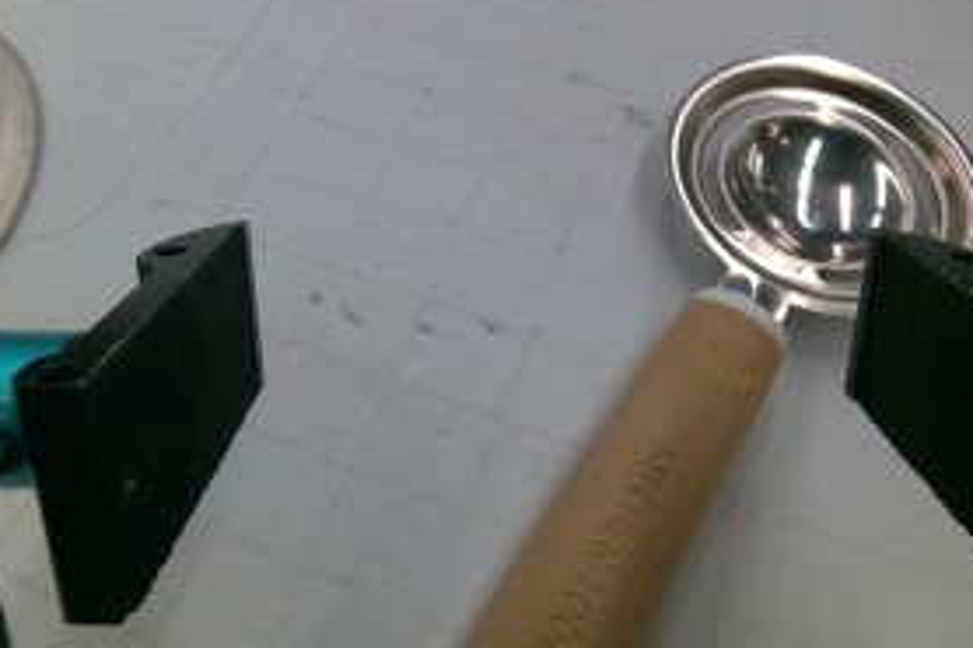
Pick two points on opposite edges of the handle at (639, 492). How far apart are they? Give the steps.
Real size ≈ 2.3 cm
Edges: (581, 456), (697, 528)
Size in the image = sqrt((697 - 581)^2 + (528 - 456)^2) = 137 px
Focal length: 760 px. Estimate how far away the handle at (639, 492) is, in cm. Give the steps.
Distance from the camera = focal length * real size / size in the image = 760 * 2.3 / 137 = 12.8 cm
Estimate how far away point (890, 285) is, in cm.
9.5
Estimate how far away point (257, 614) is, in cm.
13.3
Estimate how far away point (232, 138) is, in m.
0.195
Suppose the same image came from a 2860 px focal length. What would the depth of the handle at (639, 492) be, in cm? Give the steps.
Distance from the camera = focal length * real size / size in the image = 2860 * 2.3 / 137 = 48.0 cm
